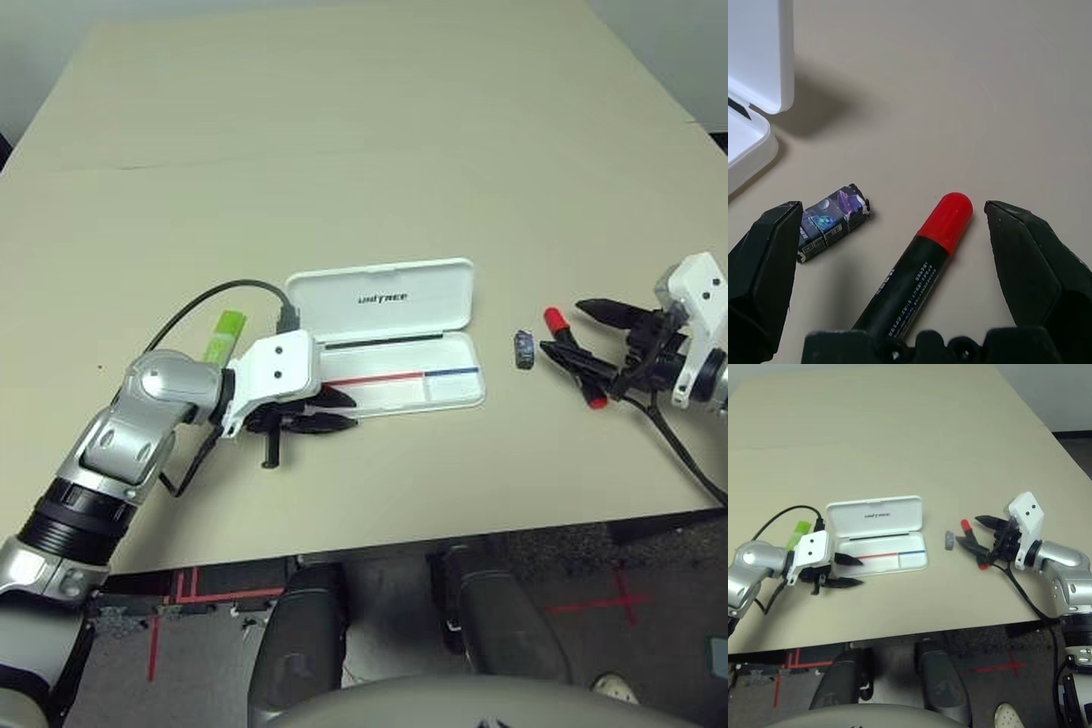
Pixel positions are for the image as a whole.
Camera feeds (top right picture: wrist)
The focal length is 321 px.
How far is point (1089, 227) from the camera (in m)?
0.150
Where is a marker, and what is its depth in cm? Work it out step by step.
Pixel: (919, 263)
Endpoints: (901, 256), (936, 280)
Span in the image = √((936 - 901)² + (280 - 256)²) = 42 px
True span ≈ 1.7 cm
Depth = focal length · true span / span in the image = 321 · 1.7 / 42 = 13.0 cm
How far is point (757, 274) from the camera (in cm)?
8.1
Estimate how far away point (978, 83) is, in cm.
21.6
